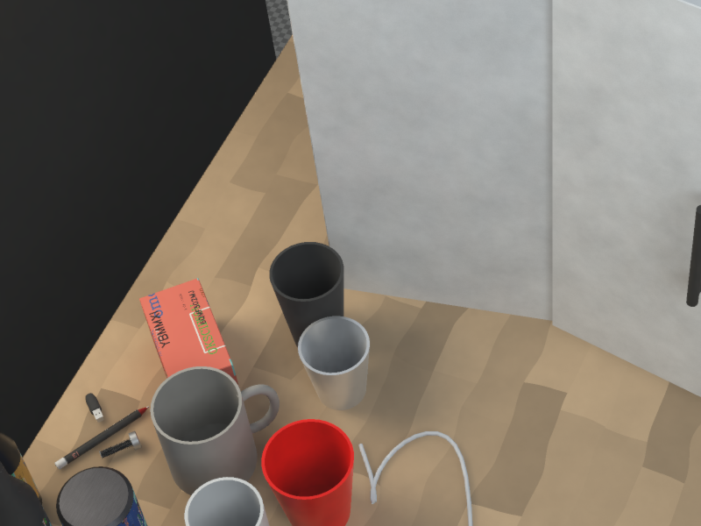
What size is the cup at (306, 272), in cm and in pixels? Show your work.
Actual span ≈ 8.4 cm
Endpoints: (295, 244), (324, 317)
Span in the image = √((324 - 295)² + (317 - 244)²) = 79 px
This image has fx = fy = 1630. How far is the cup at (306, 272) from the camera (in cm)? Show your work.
Depth = focal length · actual span / span in the image = 1630 · 8.4 / 79 = 173.3 cm
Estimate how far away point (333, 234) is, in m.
1.73
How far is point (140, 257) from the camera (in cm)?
247.1
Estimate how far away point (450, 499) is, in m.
1.63
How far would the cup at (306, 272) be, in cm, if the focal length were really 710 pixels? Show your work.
Depth = focal length · actual span / span in the image = 710 · 8.4 / 79 = 75.5 cm
